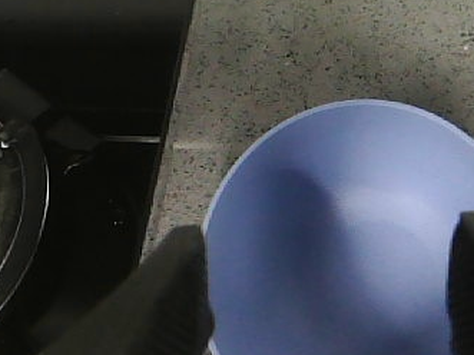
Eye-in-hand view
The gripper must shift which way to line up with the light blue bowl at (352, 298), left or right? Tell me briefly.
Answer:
Right!
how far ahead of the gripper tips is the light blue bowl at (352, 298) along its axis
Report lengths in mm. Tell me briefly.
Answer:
It's 197 mm.
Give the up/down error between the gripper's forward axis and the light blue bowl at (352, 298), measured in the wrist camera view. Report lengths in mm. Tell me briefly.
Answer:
Looks like 158 mm down.
